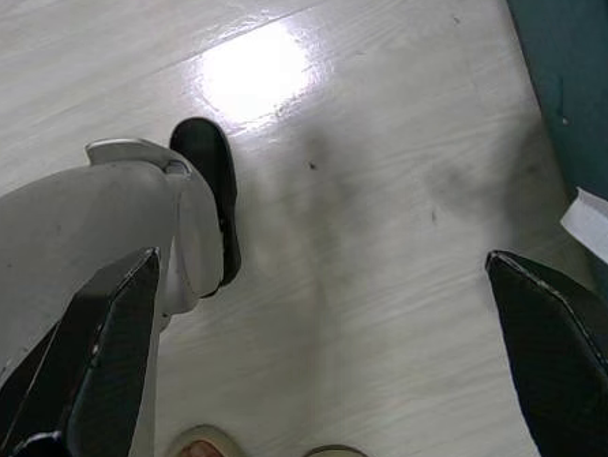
Question: In this image, is pixel <372, 418> over 30 centimeters away from the camera?
Answer: yes

Question: How much farther off is pixel <281, 112> than pixel <59, 394>?
Answer: 52.2 centimeters

Question: Checking: how far is pixel <318, 134> from my camera right now?
Answer: 60.0 centimeters

Question: At what distance from the camera does pixel <390, 456> appear?
Answer: 67.5 centimeters

Question: depth of pixel <82, 399>
Answer: 7.2 centimeters

Question: What's the depth of pixel <263, 36> in this frame?
Answer: 57.9 centimeters

Question: Estimate the real-world distance between pixel <281, 112> and pixel <372, 418>.
Answer: 36.9 centimeters

